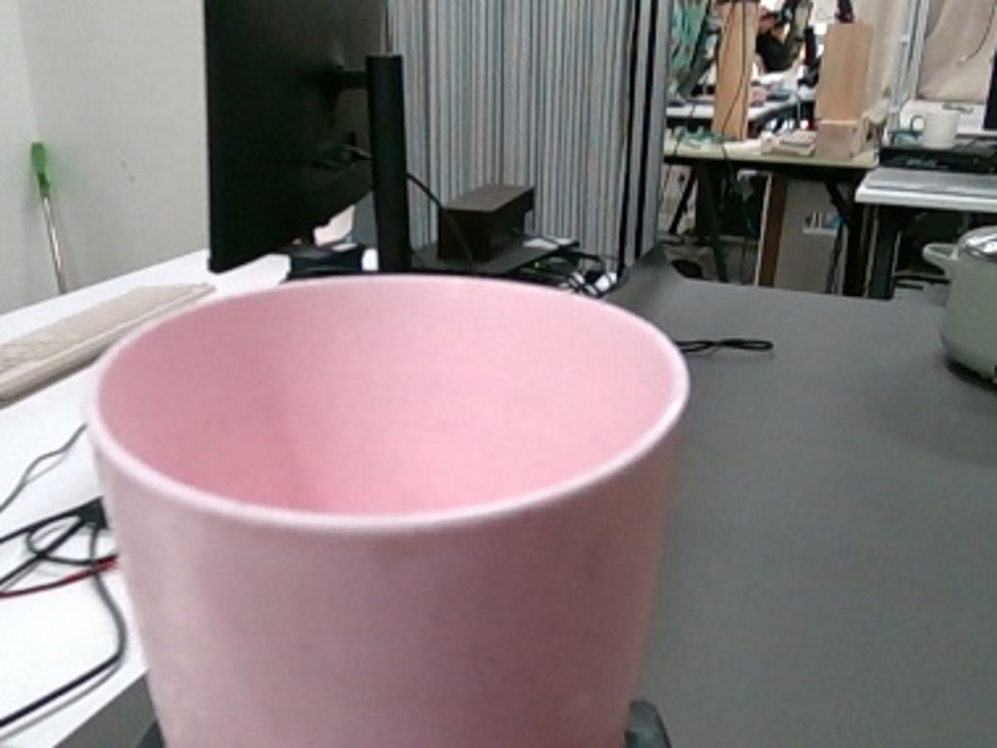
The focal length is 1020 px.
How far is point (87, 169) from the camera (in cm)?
257.4
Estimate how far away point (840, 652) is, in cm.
62.3
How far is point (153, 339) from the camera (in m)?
0.12
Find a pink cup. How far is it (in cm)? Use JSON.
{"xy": [389, 486], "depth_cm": 15.2}
